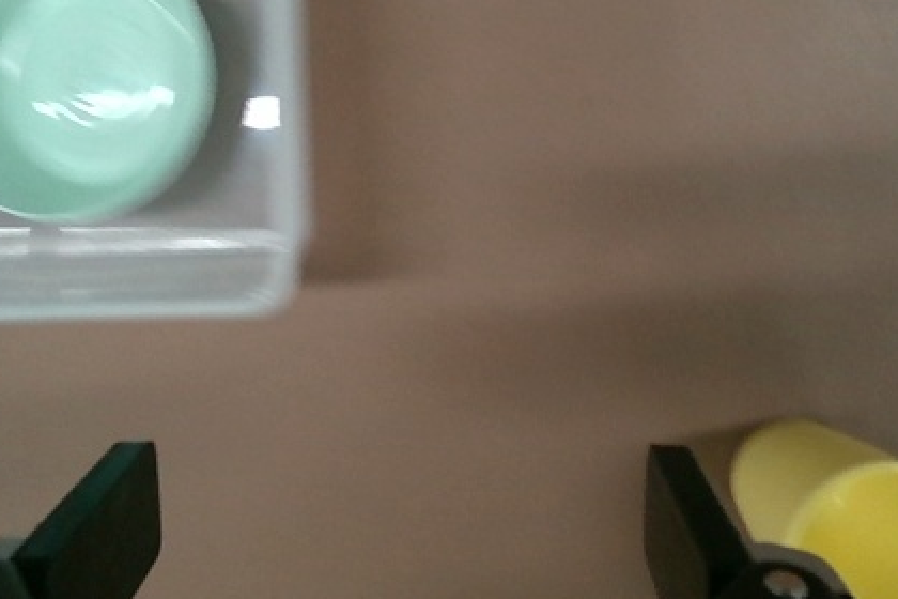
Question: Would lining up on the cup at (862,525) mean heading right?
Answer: Yep.

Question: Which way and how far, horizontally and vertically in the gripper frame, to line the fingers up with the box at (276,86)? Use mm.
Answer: Left 70 mm, then up 86 mm.

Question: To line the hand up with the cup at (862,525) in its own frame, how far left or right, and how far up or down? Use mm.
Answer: Right 186 mm, then down 102 mm.

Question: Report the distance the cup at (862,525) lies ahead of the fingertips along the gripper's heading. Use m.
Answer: ~0.181 m.

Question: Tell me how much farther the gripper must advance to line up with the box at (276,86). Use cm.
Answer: ~21.8 cm.

